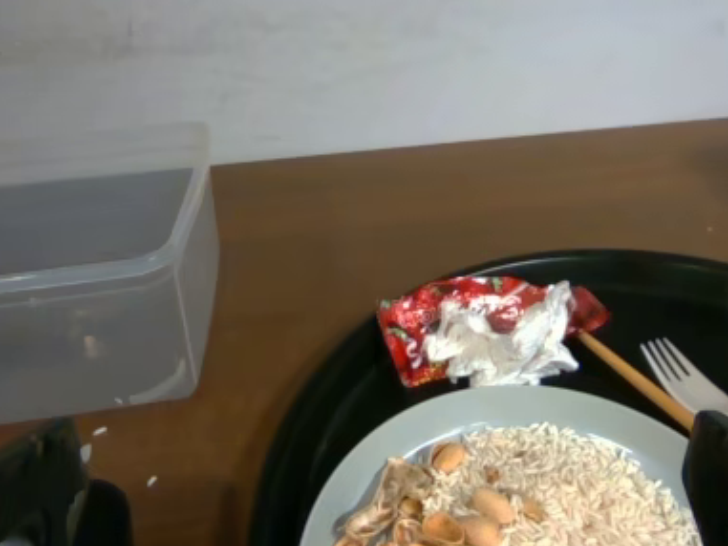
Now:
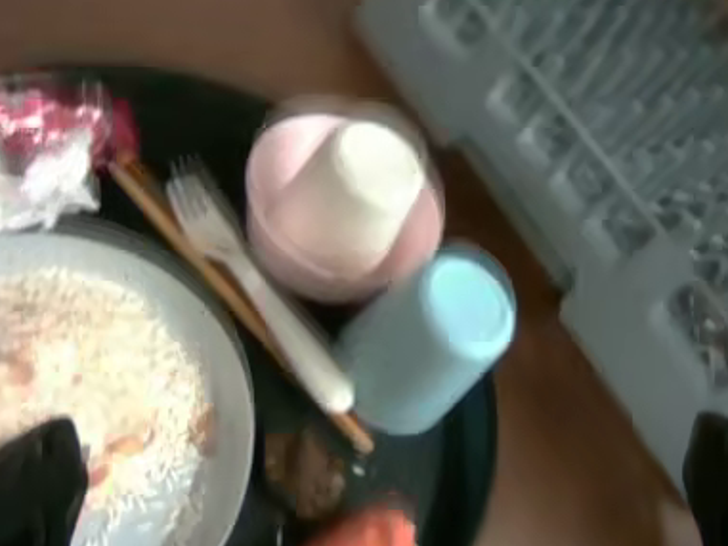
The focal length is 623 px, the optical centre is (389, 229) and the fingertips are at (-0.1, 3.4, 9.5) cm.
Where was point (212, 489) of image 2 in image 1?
out of view
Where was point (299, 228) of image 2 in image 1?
out of view
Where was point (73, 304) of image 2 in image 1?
[569, 455]
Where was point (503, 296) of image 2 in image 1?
out of view
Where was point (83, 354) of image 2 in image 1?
[590, 501]
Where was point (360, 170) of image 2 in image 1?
out of view
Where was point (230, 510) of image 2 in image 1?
out of view
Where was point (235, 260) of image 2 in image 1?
out of view
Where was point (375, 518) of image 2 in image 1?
out of view
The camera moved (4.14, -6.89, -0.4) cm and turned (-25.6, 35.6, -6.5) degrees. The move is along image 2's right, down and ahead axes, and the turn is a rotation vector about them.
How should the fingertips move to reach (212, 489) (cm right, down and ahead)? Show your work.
In image 1: out of view, so can't triangulate
Depth: about 28.0 cm
Right of the camera = (x - centre x) * depth / focal length = (212 - 389) * 28.0 / 623 = -8.0 cm
Down from the camera = (y - centre y) * depth / focal length = (489 - 229) * 28.0 / 623 = 11.7 cm
From the fingertips = (right, down, depth) - fingertips = (-8.0, 11.7, 28.0) - (-0.1, 3.4, 9.5) = (-7.9, 8.3, 18.5) cm
Would closing now pinch that exact spot? no
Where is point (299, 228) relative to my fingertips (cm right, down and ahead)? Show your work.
In image 1: out of view, so can't triangulate
Depth: about 32.8 cm
Right of the camera = (x - centre x) * depth / focal length = (299 - 389) * 32.8 / 623 = -4.7 cm
Down from the camera = (y - centre y) * depth / focal length = (228 - 229) * 32.8 / 623 = -0.1 cm
From the fingertips = (right, down, depth) - fingertips = (-4.7, -0.1, 32.8) - (-0.1, 3.4, 9.5) = (-4.6, -3.5, 23.3) cm
Would closing now pinch that exact spot? no
